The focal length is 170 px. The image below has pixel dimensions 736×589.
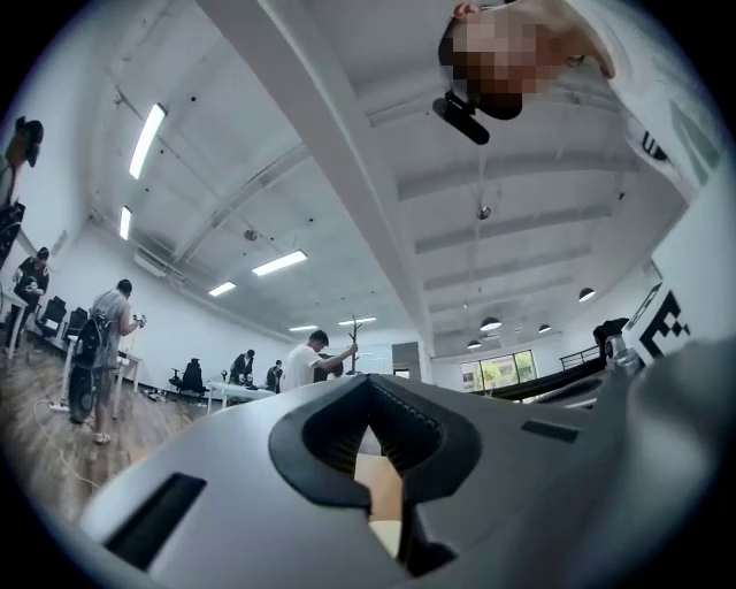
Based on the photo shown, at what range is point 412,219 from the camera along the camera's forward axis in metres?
3.101

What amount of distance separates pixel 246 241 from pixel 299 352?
3.025 metres

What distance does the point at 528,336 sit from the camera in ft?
18.710

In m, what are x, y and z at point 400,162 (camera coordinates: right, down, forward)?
(0.466, -1.842, 2.125)

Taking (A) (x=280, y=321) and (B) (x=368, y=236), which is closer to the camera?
(B) (x=368, y=236)

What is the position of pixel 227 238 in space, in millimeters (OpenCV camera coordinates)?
(-3052, -1153, 3079)

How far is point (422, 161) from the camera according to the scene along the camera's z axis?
2.094 m

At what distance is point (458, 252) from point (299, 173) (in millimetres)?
3641

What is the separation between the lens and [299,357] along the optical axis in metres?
1.618

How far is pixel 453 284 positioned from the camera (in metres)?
4.645

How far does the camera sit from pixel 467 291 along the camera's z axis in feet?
16.509

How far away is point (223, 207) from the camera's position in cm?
229.4

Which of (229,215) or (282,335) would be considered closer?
(229,215)

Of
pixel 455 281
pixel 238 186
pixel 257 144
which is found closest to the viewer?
pixel 257 144

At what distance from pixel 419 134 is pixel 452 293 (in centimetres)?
456.9

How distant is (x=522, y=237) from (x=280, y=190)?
5.150 meters

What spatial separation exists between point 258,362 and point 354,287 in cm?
453.7

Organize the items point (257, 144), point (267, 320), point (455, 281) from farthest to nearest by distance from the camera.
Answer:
point (267, 320), point (455, 281), point (257, 144)

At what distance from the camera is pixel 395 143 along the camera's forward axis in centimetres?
187.8

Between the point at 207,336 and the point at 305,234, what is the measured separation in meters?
4.473

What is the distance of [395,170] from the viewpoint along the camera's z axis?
223.7 cm

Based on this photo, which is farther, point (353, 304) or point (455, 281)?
point (353, 304)

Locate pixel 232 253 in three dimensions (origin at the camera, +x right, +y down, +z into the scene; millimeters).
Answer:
(-3233, -915, 3505)
